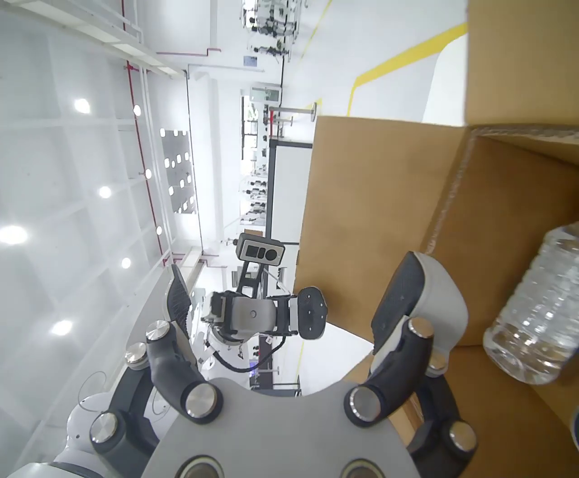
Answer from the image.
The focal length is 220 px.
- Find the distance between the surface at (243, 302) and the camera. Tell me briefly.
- The depth of the surface at (243, 302) is 267 millimeters.
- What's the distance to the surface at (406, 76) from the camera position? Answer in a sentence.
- From the viewpoint of this photo, the surface at (406, 76) is 1292 millimeters away.
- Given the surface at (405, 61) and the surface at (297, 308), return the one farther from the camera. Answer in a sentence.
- Of the surface at (405, 61) and the surface at (297, 308), the one farther from the camera is the surface at (405, 61).
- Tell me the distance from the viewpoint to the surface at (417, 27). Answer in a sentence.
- The surface at (417, 27) lies at roughly 1159 millimeters from the camera.
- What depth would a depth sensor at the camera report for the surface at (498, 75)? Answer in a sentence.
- The distance between the lens and the surface at (498, 75) is 115 millimeters.
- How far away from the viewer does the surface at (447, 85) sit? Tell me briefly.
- The surface at (447, 85) is at a depth of 349 millimeters.
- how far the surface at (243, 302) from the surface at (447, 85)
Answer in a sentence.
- From the surface at (243, 302) to the surface at (447, 85) it is 489 millimeters.
